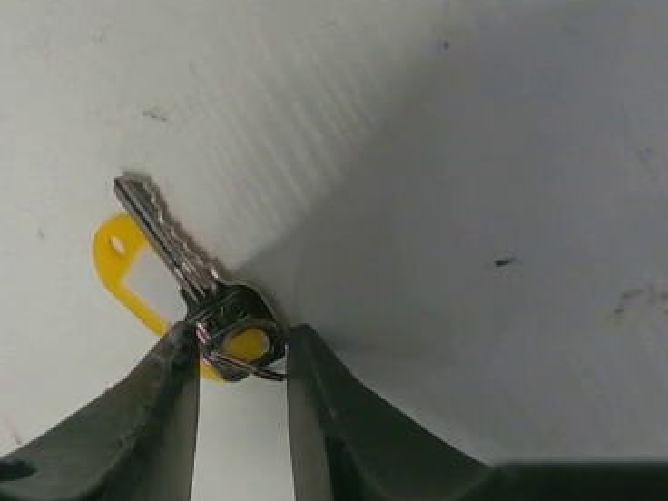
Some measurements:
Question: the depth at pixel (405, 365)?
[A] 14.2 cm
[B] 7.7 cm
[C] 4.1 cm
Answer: [A]

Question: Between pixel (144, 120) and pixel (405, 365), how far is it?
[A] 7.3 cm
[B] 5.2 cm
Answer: [A]

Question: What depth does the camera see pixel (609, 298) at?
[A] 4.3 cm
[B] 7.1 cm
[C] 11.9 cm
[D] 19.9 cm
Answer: [C]

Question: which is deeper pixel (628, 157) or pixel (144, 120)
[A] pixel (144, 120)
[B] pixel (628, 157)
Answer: [A]

